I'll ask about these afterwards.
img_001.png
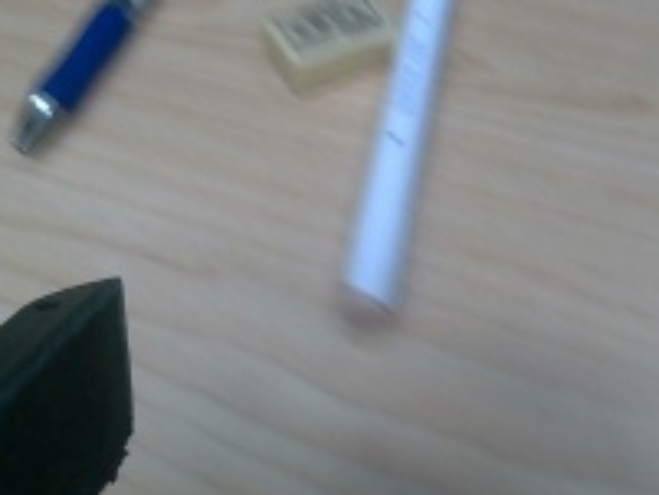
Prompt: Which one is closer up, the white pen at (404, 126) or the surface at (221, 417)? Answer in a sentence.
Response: Between the white pen at (404, 126) and the surface at (221, 417), the one more in the foreground is the surface at (221, 417).

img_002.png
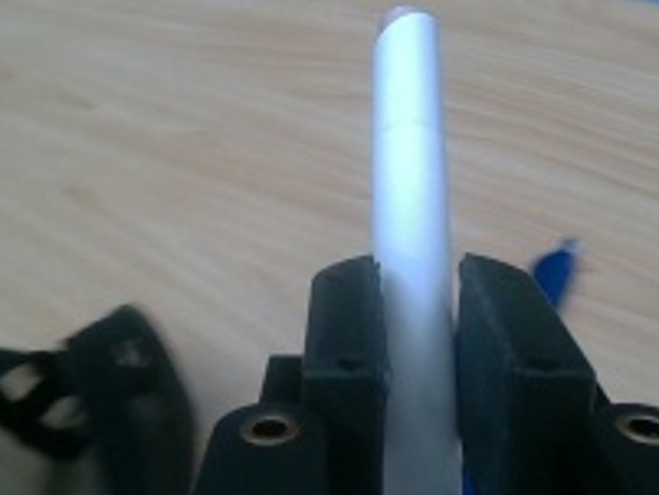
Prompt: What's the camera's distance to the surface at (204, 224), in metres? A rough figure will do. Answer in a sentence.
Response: From where the picture was taken, the surface at (204, 224) is about 0.32 metres away.

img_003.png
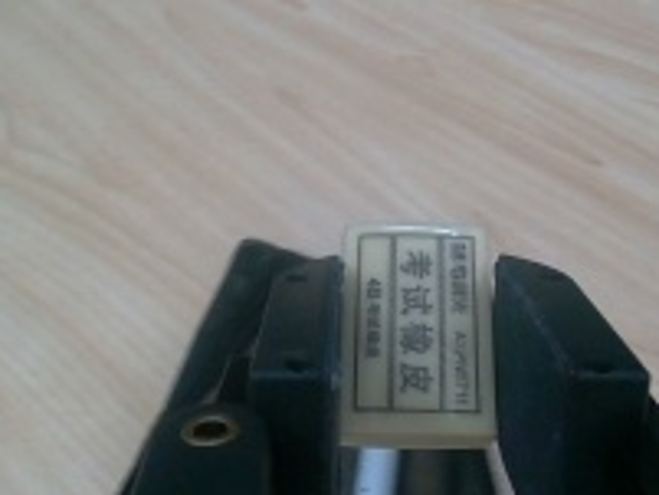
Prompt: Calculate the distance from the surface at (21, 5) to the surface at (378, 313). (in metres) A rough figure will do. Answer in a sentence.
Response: The actual distance between the surface at (21, 5) and the surface at (378, 313) is close to 0.37 metres.

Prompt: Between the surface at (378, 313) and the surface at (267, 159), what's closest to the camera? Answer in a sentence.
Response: Comparing the surface at (378, 313) and the surface at (267, 159), the smaller distance from the camera belongs to the surface at (378, 313).

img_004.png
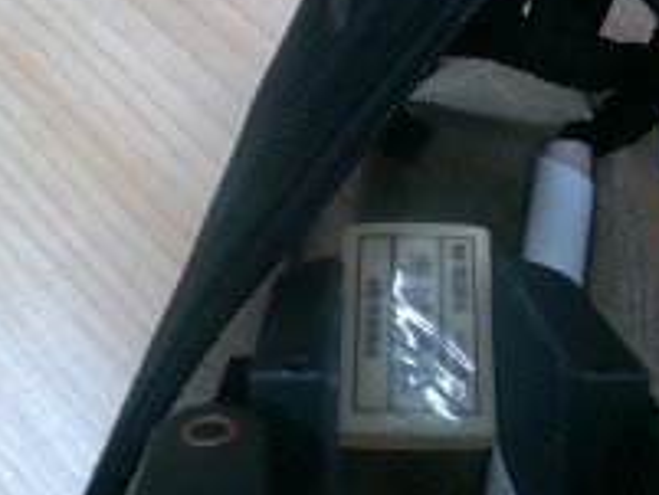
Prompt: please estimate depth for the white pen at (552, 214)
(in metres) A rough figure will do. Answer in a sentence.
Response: The distance from the camera to the white pen at (552, 214) is 0.15 metres.

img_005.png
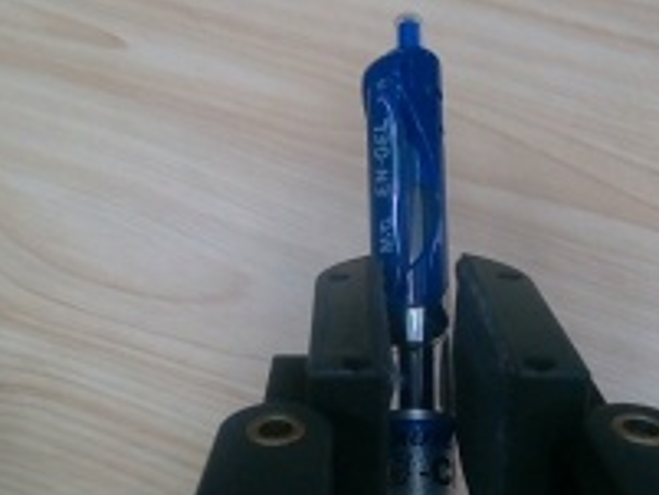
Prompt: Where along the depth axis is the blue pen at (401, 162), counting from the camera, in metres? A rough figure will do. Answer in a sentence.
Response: From the lens, the blue pen at (401, 162) is about 0.11 metres away.

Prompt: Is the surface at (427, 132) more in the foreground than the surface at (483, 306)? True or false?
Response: false

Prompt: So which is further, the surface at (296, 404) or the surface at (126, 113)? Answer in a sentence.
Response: Comparing the surface at (296, 404) with the surface at (126, 113), the object at greater depth is the surface at (126, 113).

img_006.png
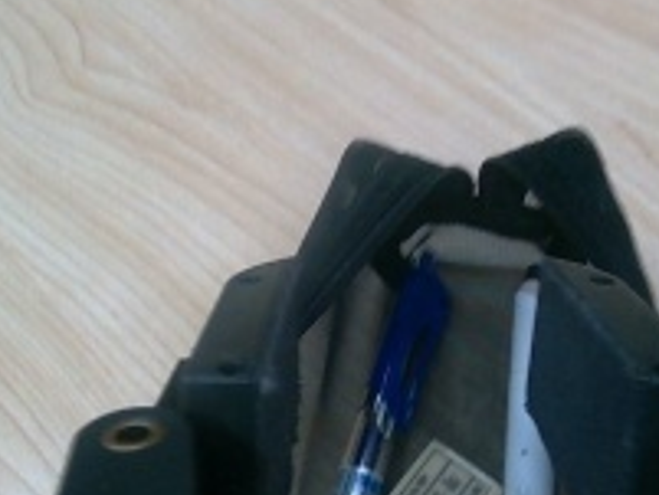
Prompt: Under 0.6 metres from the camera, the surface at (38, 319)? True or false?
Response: true

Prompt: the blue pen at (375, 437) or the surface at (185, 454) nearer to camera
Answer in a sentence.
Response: Out of the blue pen at (375, 437) and the surface at (185, 454), closest to the camera is the surface at (185, 454).

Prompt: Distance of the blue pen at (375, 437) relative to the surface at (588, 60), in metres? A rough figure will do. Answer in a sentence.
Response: The segment joining the surface at (588, 60) and the blue pen at (375, 437) has a length of 0.17 metres.

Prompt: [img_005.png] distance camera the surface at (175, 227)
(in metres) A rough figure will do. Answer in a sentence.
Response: Looking through the camera, the surface at (175, 227) is about 0.19 metres away.

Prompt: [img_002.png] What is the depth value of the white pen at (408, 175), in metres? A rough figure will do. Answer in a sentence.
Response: Relative to the camera, the white pen at (408, 175) sits at a depth of 0.12 metres.

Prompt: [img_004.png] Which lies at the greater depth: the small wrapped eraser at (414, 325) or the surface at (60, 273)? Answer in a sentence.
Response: Comparing the surface at (60, 273) and the small wrapped eraser at (414, 325), the more distant object is the surface at (60, 273).

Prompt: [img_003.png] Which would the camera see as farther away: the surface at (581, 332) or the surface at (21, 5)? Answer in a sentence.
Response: Measured from the camera, the farther of the surface at (581, 332) and the surface at (21, 5) is the surface at (21, 5).

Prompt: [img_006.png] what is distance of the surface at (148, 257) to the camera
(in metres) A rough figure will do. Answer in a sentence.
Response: The image puts the surface at (148, 257) at a depth of 0.25 metres.

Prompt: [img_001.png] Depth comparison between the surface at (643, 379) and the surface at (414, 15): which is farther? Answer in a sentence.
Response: Of the surface at (643, 379) and the surface at (414, 15), the camera is farther from the surface at (414, 15).

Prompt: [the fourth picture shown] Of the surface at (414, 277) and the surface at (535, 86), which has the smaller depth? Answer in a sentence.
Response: Of the two, the surface at (414, 277) and the surface at (535, 86), the one nearest the camera is the surface at (414, 277).

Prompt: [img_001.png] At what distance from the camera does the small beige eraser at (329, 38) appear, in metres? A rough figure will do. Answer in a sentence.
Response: The small beige eraser at (329, 38) is at a depth of 0.20 metres.

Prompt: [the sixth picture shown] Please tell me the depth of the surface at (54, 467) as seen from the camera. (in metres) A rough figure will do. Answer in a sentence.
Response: The camera is separated from the surface at (54, 467) by 0.21 metres.

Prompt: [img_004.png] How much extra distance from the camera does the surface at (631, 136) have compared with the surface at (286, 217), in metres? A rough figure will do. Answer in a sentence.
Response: Compared with the surface at (286, 217), the surface at (631, 136) is farther from the lens by 0.07 metres.

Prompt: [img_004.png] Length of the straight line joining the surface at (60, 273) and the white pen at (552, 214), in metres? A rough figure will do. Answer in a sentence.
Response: The distance from the surface at (60, 273) to the white pen at (552, 214) is 0.11 metres.

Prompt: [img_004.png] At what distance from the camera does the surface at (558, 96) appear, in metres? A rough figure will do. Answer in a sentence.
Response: The depth of the surface at (558, 96) is 0.17 metres.

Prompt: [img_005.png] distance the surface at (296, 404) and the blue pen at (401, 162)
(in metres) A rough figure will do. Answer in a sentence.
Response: The segment joining the surface at (296, 404) and the blue pen at (401, 162) has a length of 0.05 metres.

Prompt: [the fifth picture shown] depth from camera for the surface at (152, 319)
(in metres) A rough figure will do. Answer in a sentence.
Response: Seen from the camera, the surface at (152, 319) lies at a depth of 0.17 metres.

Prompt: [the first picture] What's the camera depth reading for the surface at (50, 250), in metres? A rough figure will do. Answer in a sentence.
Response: The distance from the camera to the surface at (50, 250) is 0.18 metres.

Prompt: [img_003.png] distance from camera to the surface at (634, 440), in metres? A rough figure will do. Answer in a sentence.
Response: The depth of the surface at (634, 440) is 0.07 metres.

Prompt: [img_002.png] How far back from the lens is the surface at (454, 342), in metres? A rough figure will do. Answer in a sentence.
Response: The surface at (454, 342) has a depth from the camera of 0.10 metres.

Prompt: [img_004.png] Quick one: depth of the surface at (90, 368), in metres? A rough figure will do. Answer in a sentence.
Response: The camera's distance to the surface at (90, 368) comes out to 0.15 metres.

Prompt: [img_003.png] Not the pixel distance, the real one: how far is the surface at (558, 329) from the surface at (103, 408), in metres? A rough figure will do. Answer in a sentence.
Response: As the crow flies, the surface at (558, 329) to the surface at (103, 408) is 0.21 metres.

